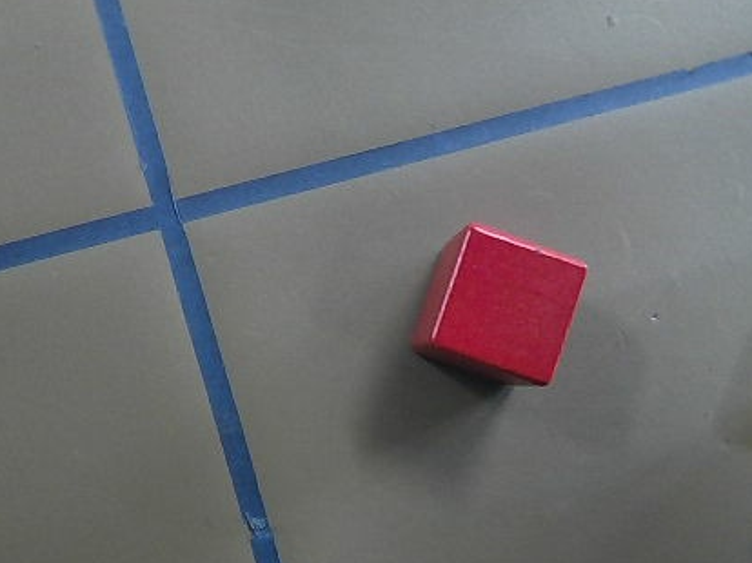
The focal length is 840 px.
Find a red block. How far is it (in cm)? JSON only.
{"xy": [496, 320], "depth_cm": 31.1}
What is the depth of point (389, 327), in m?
0.355
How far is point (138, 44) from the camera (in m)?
0.344
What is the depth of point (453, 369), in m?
0.357
